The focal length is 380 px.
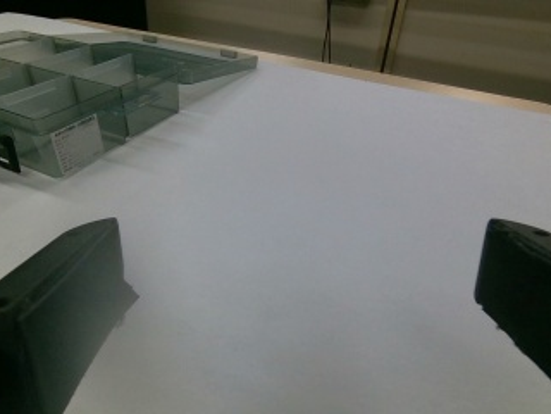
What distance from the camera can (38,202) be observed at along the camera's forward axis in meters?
0.212

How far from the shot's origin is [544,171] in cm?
26.7

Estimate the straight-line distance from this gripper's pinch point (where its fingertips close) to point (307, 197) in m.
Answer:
0.118

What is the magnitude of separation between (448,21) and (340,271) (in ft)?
4.715

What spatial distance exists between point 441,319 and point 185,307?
0.111 metres

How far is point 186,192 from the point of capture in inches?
8.96

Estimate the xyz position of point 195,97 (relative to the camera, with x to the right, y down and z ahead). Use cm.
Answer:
(-7.4, -10.2, 34.5)

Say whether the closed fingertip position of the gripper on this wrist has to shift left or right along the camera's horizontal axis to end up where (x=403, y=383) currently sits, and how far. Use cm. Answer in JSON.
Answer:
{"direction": "right", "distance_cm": 4.2}

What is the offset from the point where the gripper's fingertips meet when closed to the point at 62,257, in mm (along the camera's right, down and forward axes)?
(-46, 3, -44)

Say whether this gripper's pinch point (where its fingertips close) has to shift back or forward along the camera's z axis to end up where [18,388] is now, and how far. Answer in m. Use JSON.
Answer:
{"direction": "back", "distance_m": 0.055}

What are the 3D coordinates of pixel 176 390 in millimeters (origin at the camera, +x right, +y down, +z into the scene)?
(-36, 66, 133)

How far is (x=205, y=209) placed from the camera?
21.5 centimetres

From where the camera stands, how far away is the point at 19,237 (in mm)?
190

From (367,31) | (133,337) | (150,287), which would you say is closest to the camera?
(133,337)

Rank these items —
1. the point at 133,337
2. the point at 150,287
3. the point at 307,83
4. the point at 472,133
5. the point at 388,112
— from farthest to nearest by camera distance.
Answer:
the point at 307,83, the point at 388,112, the point at 472,133, the point at 150,287, the point at 133,337

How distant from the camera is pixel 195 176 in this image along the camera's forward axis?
241mm

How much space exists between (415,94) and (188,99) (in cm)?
22.2

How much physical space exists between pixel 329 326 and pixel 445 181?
145mm

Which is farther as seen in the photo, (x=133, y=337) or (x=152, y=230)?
(x=152, y=230)

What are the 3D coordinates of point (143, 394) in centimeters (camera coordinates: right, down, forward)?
(-4.7, 6.7, 13.2)

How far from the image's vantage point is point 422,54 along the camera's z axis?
139.5cm

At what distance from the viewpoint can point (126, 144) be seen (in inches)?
10.65

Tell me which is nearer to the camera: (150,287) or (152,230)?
(150,287)

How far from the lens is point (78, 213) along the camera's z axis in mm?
207

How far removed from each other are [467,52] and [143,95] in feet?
4.611

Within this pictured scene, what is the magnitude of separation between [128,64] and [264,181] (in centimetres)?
16.9

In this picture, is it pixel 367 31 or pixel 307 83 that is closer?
pixel 307 83
